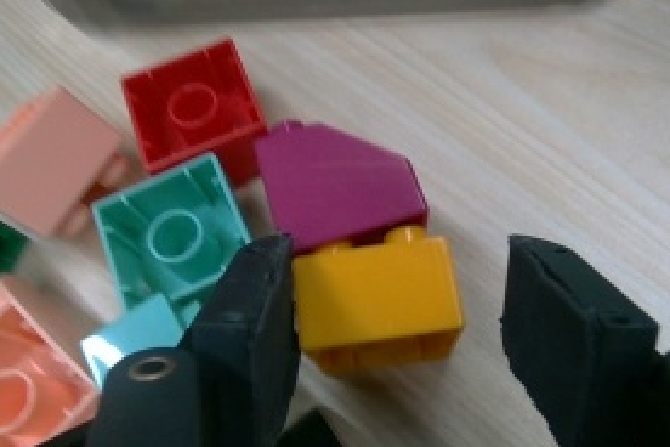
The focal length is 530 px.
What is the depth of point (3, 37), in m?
0.18
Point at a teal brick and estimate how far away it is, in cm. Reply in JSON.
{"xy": [171, 232], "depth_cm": 12.6}
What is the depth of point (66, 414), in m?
0.11
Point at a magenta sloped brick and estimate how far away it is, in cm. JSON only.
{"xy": [338, 183], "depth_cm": 11.3}
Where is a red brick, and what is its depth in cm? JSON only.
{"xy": [192, 100], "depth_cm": 14.0}
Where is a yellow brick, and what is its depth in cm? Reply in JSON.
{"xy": [379, 302], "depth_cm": 10.2}
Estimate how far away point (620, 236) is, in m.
0.14
